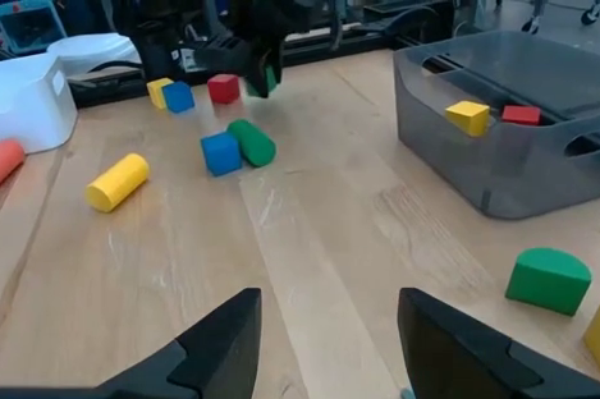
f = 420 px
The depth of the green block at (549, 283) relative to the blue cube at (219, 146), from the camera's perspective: closer.
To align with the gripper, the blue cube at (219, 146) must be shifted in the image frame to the right.
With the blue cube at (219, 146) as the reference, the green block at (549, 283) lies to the right in the picture.
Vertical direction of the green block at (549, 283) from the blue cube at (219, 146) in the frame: down
